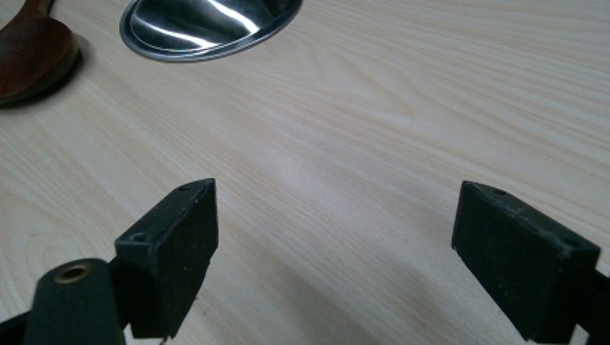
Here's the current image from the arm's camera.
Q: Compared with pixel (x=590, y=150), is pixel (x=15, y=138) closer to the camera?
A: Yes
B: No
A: B: No
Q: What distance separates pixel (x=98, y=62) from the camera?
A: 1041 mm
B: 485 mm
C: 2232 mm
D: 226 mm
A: D: 226 mm
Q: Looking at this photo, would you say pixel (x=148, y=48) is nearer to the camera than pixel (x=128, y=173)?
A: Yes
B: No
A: B: No
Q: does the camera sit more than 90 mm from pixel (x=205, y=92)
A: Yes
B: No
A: A: Yes
